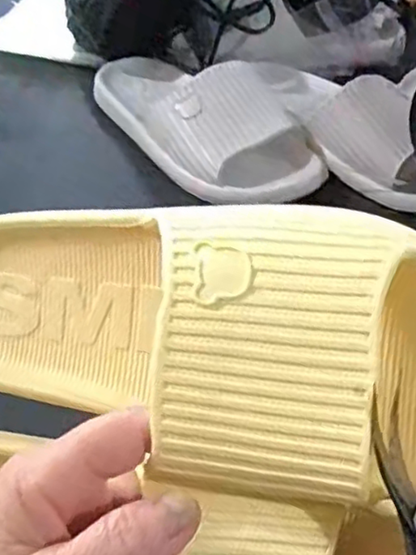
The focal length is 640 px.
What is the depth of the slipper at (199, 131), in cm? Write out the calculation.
Edges: (93, 83), (335, 89)
Physical size across the view ≈ 21.6 cm
Size in the image = √((335 - 93)² + (89 - 83)²) = 242 px
Depth = focal length · physical size / size in the image = 640 · 21.6 / 242 = 57.1 cm
